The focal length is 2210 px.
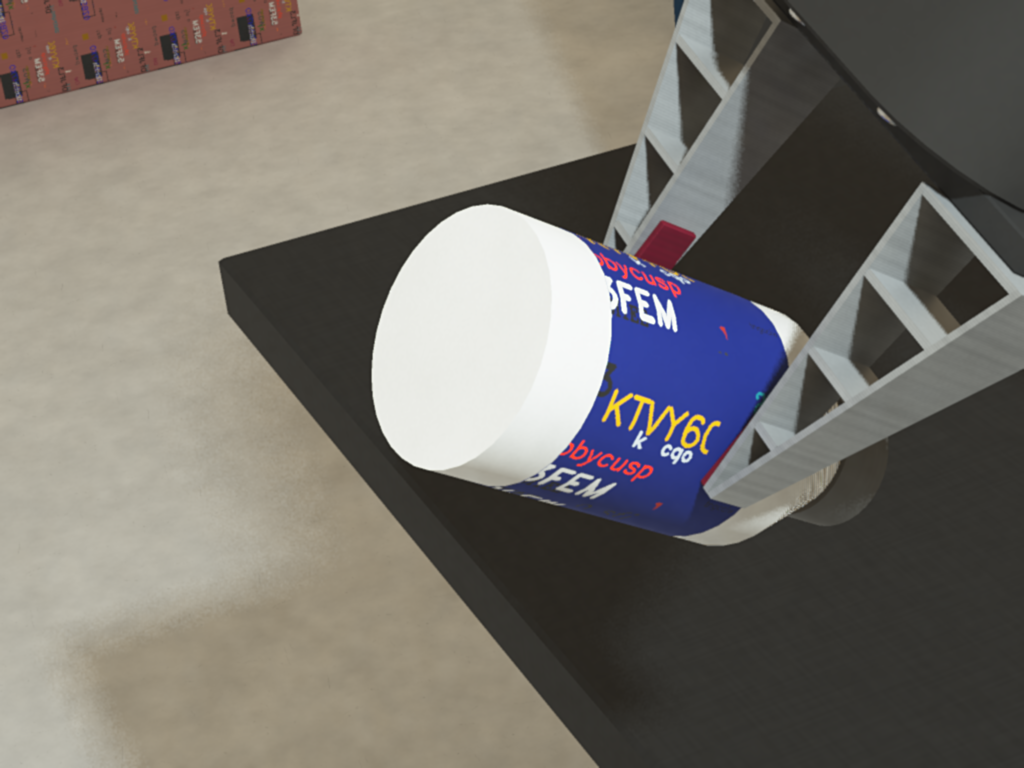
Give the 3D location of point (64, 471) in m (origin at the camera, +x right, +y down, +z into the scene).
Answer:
(-0.511, 0.100, 2.526)

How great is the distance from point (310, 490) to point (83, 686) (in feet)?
1.263

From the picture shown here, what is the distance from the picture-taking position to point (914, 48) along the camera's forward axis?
1.273 feet

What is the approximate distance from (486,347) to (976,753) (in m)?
0.283

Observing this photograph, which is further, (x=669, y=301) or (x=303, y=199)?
(x=303, y=199)

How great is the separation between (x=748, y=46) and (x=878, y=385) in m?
0.104

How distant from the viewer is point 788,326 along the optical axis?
0.451m

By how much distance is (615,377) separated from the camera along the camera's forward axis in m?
0.407

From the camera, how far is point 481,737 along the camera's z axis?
202.2 cm

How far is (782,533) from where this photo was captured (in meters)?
0.738

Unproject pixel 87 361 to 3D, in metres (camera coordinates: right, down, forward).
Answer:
(-0.530, -0.028, 2.761)

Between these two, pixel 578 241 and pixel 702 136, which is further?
pixel 702 136

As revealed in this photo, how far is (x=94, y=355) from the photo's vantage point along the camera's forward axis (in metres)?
2.773

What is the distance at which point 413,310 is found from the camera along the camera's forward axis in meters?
0.428

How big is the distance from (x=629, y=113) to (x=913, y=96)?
292.7 centimetres

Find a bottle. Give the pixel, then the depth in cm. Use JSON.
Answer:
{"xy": [589, 380], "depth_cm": 40.3}

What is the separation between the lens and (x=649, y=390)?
0.412 m

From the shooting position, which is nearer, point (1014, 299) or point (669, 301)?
point (1014, 299)
